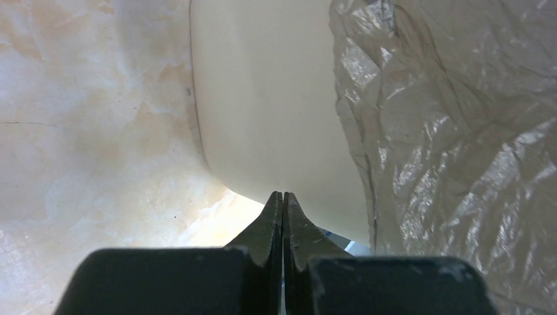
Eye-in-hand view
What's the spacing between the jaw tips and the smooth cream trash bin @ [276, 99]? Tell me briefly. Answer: 2 inches from the fingertips.
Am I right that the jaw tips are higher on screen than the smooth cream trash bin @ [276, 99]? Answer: No.
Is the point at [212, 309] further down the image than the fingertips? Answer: Yes.
